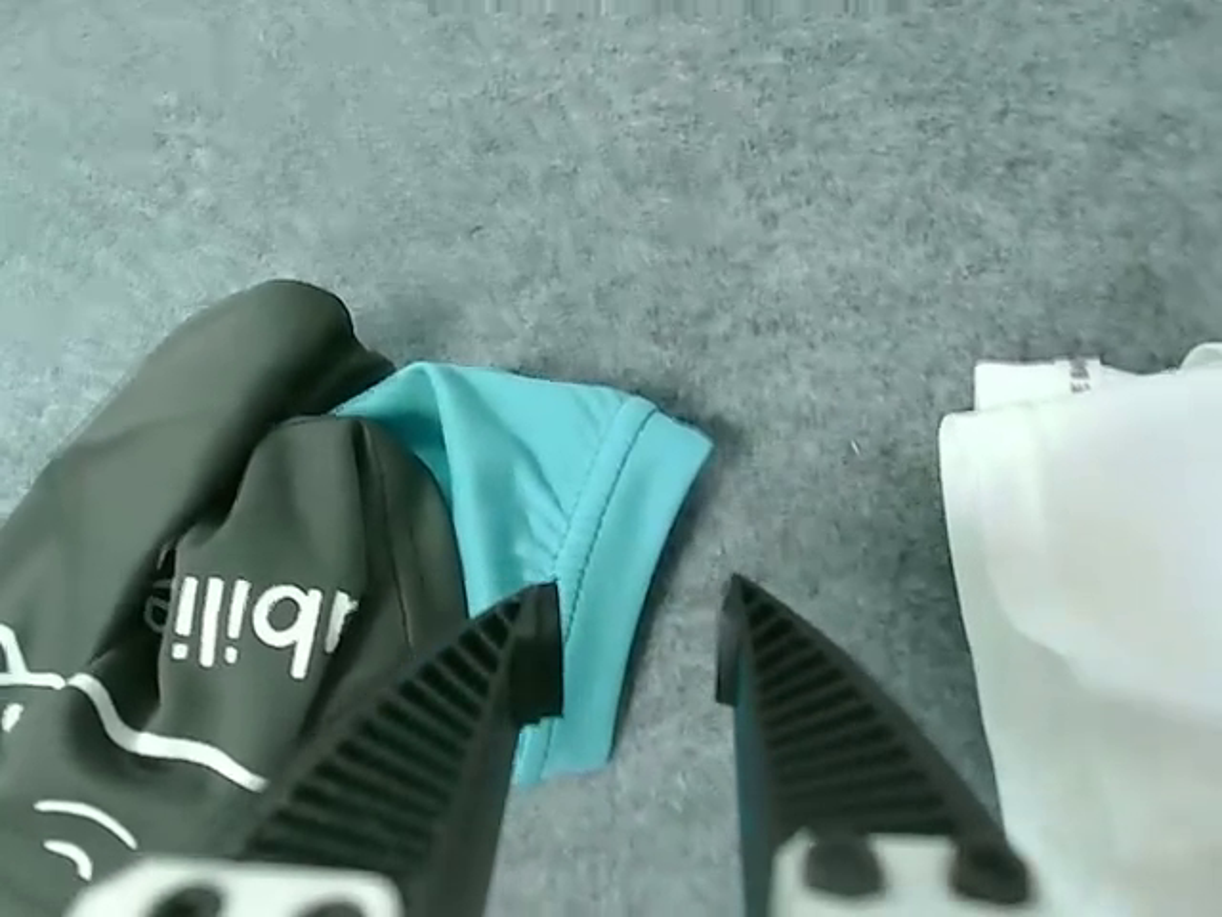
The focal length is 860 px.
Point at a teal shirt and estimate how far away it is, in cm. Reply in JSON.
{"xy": [556, 497], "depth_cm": 22.0}
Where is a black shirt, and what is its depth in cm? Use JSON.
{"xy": [193, 554], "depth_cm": 19.1}
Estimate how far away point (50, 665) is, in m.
0.196
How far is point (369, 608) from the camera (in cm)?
19.3
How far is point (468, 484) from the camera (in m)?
0.213
